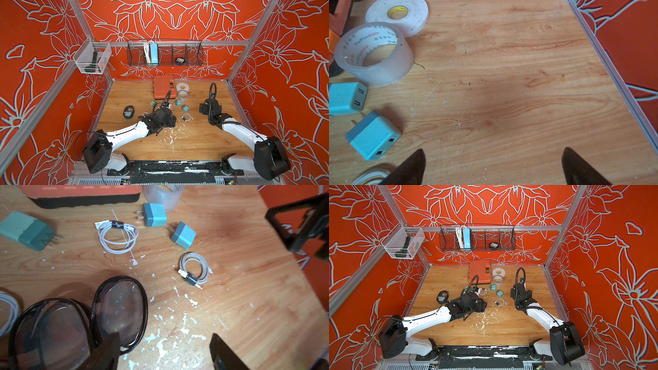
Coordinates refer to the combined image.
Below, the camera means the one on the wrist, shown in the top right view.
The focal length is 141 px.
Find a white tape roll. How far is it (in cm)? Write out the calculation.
Pixel: (398, 13)
Opposite edges: (374, 2), (427, 22)
Apparent size = sqrt((427 - 374)**2 + (22 - 2)**2) = 57 px
True size ~ 12.6 cm
Distance from the camera = focal length * true size / apparent size = 141 * 12.6 / 57 = 31.2 cm
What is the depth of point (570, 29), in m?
0.347
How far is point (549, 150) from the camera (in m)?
0.220
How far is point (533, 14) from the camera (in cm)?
36.2
